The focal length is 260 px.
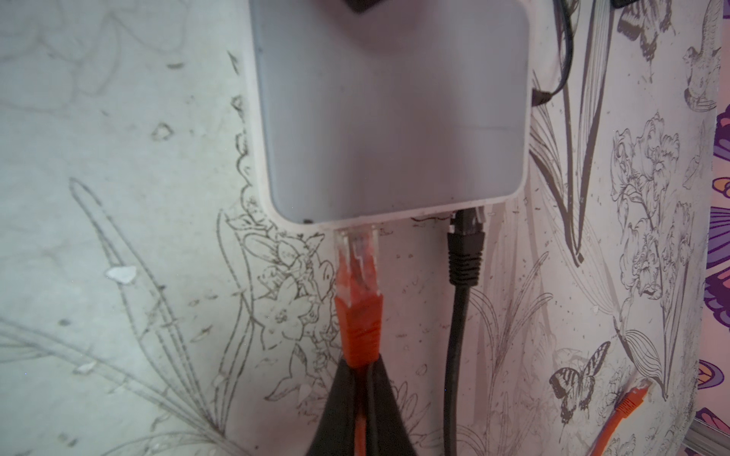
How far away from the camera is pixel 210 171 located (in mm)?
75

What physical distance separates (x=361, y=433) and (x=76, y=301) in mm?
84

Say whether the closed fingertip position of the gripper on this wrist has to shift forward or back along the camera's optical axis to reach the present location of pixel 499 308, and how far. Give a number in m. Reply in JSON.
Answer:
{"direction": "forward", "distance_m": 0.051}

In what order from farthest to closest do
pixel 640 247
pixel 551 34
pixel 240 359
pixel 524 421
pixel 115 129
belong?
pixel 640 247 > pixel 524 421 > pixel 551 34 > pixel 240 359 > pixel 115 129

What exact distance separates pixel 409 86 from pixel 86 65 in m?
0.08

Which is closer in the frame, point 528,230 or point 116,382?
point 116,382

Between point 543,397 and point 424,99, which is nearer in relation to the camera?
point 424,99

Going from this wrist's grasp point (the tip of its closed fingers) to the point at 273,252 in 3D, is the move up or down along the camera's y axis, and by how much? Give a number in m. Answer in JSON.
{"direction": "up", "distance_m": 0.041}

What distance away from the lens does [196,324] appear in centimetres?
7.8

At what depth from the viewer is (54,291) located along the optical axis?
6.3cm

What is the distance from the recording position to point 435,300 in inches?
4.80

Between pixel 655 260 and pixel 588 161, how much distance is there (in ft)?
0.56

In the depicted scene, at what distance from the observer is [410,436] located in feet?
0.41

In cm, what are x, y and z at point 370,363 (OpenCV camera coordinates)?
(0.4, 4.3, 8.4)

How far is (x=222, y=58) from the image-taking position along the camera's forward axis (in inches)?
2.86

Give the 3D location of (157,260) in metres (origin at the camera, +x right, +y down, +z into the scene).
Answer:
(-0.056, 0.010, 0.072)

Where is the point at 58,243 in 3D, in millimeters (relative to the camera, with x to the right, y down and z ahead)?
(-73, 5, 63)

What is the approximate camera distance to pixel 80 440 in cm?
6.9

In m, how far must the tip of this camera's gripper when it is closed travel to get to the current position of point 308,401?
0.02

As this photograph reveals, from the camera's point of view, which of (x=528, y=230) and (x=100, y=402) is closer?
(x=100, y=402)

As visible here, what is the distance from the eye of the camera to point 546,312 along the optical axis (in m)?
0.17

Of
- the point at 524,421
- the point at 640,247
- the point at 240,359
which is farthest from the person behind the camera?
the point at 640,247

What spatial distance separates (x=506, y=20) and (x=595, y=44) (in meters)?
0.12

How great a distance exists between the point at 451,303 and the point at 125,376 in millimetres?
124

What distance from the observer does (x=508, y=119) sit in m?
0.10

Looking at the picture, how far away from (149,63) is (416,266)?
10.9 cm

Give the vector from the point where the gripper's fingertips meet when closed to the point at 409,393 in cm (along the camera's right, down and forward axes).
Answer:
(2.6, 2.6, 2.8)
